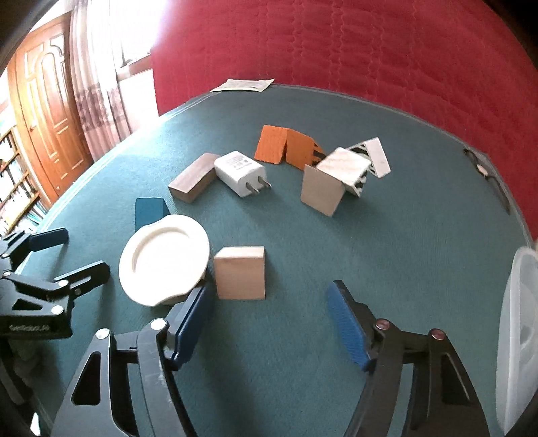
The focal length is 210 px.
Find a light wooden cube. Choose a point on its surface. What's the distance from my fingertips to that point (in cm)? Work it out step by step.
Where the fingertips would meet: at (271, 285), depth: about 12.9 cm
Light wooden cube: at (239, 267), depth: about 11.6 cm
Forward = object depth - fingertip depth = 11.6 - 12.9 = -1.3 cm
Right of the fingertips: about -1.8 cm
Down from the fingertips: about -1.4 cm
Total distance = sqrt(forward^2 + right^2 + down^2) = sqrt((-1.3)^2 + (-1.8)^2 + (-1.4)^2) = 2.6 cm
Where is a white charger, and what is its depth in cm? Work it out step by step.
Position in the image: (239, 172)
Edges: (230, 187), (254, 160)
Span in pixels = sqrt((254 - 230)^2 + (187 - 160)^2) = 36 px
Physical span: about 3.0 cm
Depth = focal length * physical span / span in pixels = 210 * 3.0 / 36 = 17.5 cm
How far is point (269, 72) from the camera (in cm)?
45.2
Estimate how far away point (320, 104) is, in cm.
33.8
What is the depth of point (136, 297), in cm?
9.6
